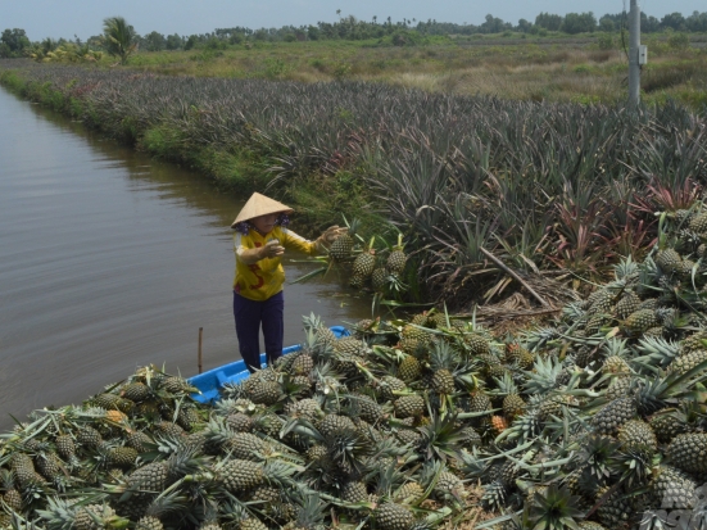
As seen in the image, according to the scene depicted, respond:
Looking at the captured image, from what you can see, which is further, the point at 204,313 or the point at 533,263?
the point at 204,313

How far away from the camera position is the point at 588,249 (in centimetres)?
586

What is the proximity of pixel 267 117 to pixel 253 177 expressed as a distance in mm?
1380

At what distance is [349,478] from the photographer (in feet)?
9.63

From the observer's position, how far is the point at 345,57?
173 feet

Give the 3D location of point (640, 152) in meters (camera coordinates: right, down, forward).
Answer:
(2.76, -1.08, 7.01)

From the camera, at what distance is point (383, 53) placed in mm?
60782

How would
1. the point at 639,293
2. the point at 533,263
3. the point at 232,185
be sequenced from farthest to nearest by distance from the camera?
the point at 232,185 → the point at 533,263 → the point at 639,293

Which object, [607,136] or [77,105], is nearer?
[607,136]

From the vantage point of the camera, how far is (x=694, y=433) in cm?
239

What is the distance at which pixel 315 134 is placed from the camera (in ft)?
35.8

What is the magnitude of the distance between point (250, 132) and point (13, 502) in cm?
1049

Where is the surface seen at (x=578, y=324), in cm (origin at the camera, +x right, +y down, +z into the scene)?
(119, 31, 386)

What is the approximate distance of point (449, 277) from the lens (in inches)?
238

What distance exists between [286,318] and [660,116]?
4.84 metres

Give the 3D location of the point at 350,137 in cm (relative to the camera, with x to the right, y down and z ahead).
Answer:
(-4, -183, 1053)

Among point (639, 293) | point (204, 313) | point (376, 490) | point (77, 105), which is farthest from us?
point (77, 105)

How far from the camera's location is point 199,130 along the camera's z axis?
15.7 metres

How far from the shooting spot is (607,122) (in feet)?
26.0

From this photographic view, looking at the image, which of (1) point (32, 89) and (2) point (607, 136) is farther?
(1) point (32, 89)

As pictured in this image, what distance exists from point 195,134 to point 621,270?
12881mm

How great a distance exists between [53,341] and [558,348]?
488 centimetres

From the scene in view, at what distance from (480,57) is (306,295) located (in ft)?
142
